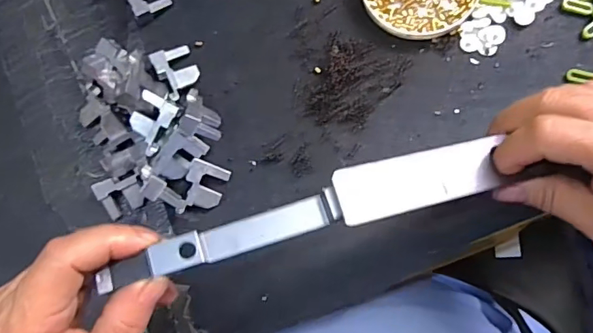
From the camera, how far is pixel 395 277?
0.315m

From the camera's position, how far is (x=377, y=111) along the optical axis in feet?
1.045

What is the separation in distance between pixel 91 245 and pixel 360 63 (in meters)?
0.198

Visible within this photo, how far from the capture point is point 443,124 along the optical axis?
1.032 feet

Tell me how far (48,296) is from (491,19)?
0.949ft

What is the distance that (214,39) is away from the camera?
0.339 m

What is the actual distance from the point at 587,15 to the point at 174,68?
0.874ft

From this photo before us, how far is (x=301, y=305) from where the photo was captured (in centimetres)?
31.1

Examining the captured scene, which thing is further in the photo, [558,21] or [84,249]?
[558,21]

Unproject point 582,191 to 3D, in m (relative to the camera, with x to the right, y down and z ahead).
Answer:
(0.136, 0.012, 0.234)

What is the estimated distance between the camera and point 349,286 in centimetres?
31.0

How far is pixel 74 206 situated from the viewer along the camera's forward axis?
336mm

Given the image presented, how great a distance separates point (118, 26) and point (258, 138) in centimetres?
12.9

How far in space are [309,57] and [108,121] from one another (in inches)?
5.42

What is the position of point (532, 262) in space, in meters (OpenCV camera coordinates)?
(0.218, 0.089, 0.455)

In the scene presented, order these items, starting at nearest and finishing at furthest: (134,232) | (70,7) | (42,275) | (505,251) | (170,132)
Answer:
(42,275) → (134,232) → (170,132) → (70,7) → (505,251)

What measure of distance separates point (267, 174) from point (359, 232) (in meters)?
0.071

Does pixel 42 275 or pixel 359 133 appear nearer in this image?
pixel 42 275

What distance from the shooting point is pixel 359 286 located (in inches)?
12.25

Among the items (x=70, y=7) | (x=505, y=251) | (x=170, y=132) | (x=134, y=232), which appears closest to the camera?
(x=134, y=232)

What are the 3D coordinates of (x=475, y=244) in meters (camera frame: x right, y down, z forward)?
(0.113, 0.049, 0.313)

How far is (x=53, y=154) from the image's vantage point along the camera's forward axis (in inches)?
13.54
